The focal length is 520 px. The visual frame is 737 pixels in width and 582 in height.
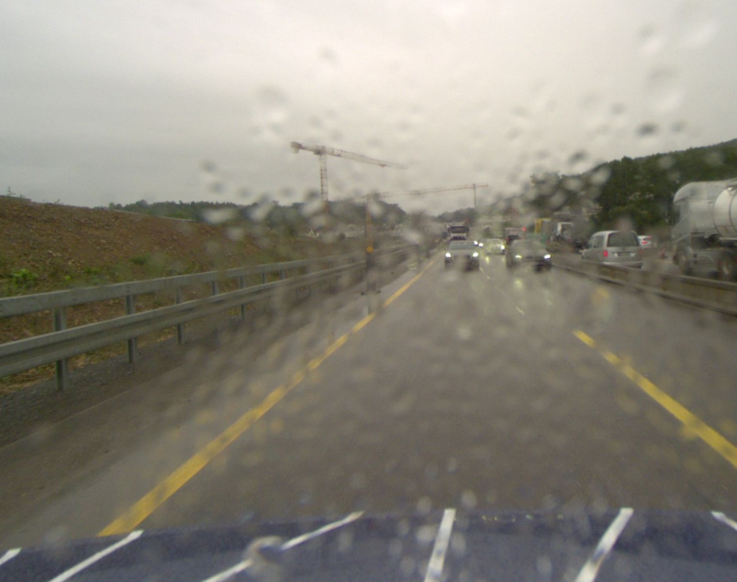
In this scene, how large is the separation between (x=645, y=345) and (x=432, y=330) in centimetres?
385

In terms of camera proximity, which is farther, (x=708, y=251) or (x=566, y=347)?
(x=708, y=251)

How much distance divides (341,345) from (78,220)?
51.2ft

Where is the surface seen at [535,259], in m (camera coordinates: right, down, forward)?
(8.25, -1.49, 24.37)

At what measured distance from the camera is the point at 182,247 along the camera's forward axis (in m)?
24.0

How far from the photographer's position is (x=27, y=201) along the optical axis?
21.1 metres

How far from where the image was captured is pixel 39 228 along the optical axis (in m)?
18.1

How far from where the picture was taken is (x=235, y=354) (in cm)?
880

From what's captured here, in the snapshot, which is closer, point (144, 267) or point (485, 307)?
point (485, 307)

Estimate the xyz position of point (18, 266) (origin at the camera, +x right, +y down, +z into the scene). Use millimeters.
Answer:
(-8897, -716, 15286)

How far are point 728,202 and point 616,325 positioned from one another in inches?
432

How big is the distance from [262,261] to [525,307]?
20228 millimetres

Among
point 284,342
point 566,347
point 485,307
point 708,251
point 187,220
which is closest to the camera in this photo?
point 566,347

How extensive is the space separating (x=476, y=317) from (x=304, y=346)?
3.94 metres

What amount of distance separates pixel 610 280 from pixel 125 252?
669 inches

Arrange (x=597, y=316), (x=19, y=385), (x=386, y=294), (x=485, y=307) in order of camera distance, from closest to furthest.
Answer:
(x=19, y=385) → (x=597, y=316) → (x=485, y=307) → (x=386, y=294)

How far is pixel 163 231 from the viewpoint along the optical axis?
80.7ft

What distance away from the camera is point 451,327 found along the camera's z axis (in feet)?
32.9

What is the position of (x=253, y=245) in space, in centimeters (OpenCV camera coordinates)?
(-652, -281, 3267)

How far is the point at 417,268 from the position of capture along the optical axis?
29406mm

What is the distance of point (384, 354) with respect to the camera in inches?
316

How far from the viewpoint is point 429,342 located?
8692mm

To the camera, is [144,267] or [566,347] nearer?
[566,347]
